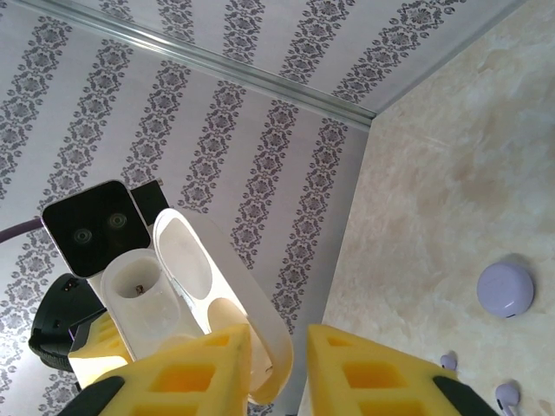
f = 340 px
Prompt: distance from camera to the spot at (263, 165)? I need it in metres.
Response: Close to 0.812 m.

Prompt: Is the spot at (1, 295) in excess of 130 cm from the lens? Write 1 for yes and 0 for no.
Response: 0

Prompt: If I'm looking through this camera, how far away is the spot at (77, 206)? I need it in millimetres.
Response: Around 169 mm.

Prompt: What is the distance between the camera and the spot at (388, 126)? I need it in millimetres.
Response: Maybe 697 mm.

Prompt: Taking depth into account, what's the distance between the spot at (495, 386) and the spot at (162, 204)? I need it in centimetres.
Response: Straight line: 31.5 cm.

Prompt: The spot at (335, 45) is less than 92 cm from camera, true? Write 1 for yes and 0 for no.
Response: 1

